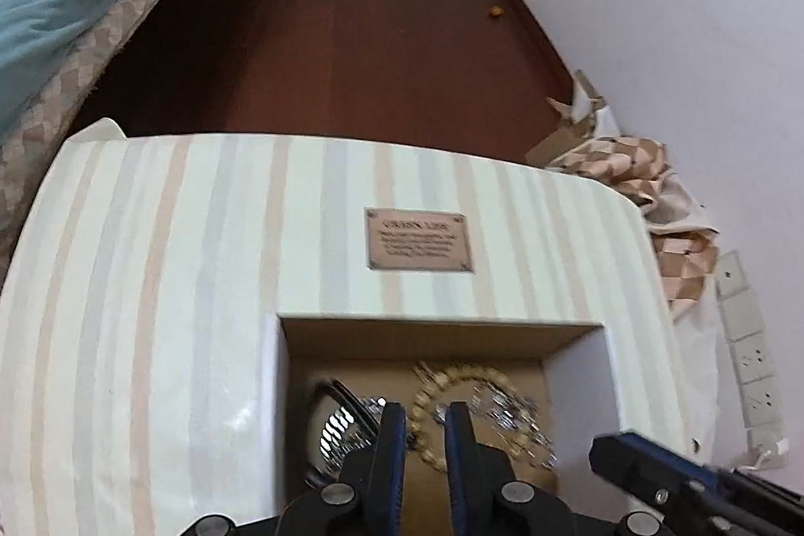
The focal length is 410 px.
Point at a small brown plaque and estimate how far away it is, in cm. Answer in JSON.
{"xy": [401, 238], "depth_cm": 28.4}
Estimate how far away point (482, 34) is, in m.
1.219
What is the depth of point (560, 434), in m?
0.249
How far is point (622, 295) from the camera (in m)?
0.321
